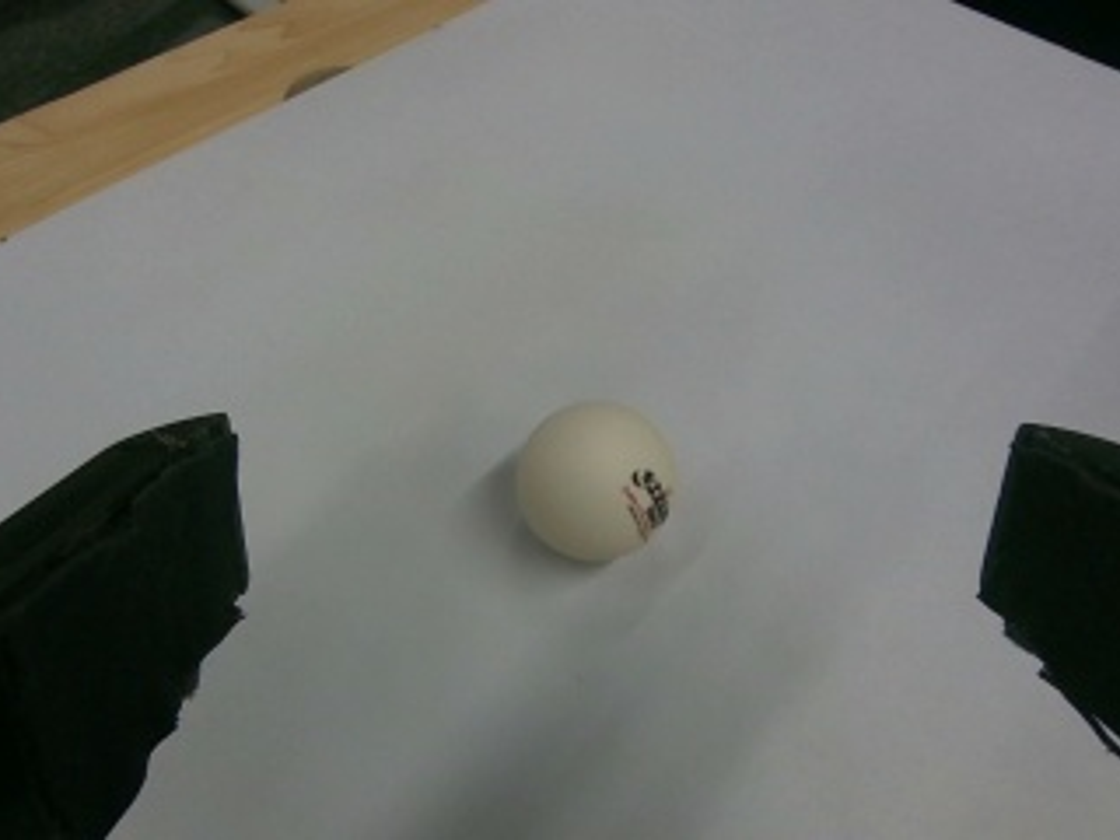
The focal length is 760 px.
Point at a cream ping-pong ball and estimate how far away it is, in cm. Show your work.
Location: (596, 463)
Endpoints: (540, 425), (649, 534)
Size in the image = sqrt((649 - 540)^2 + (534 - 425)^2) = 154 px
True size ≈ 3.7 cm
Distance = focal length * true size / size in the image = 760 * 3.7 / 154 = 18.3 cm
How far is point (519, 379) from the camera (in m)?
0.235
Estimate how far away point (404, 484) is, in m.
0.213
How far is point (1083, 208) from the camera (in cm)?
29.3
